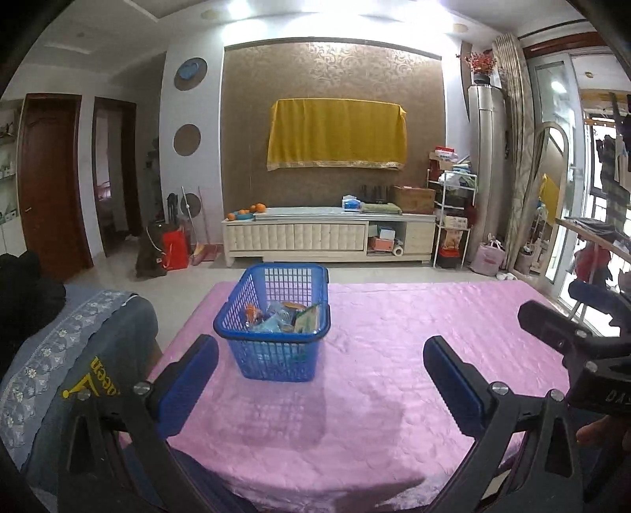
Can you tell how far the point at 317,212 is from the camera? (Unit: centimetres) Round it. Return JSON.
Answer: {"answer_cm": 183}
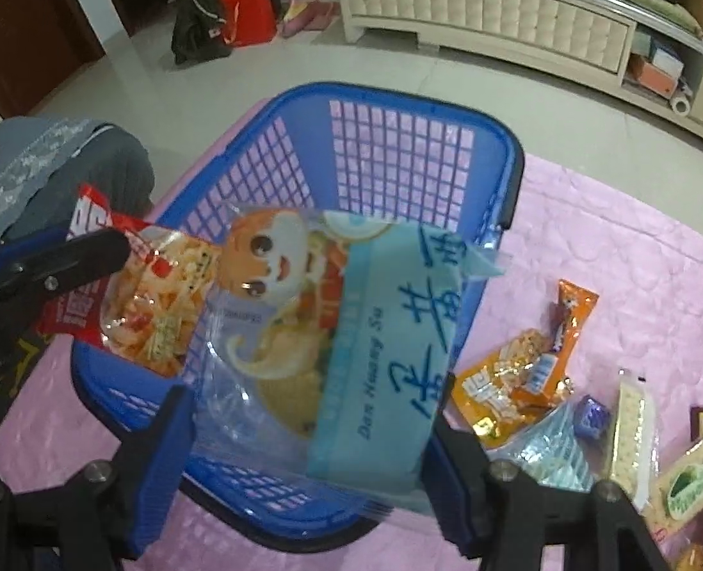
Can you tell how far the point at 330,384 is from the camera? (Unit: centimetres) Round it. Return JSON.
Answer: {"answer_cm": 10}
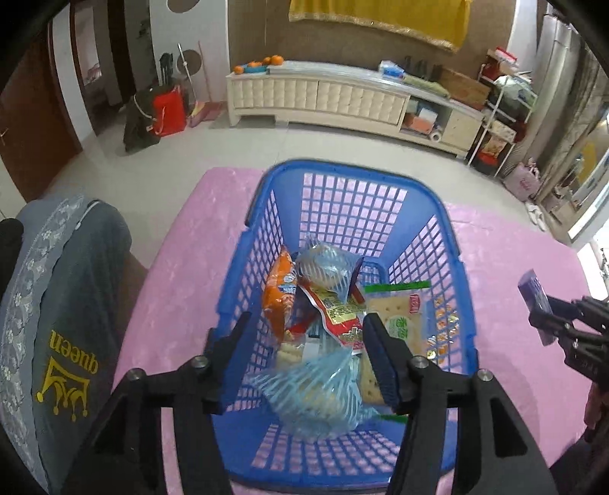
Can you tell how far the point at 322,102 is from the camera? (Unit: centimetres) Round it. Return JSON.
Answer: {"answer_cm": 119}
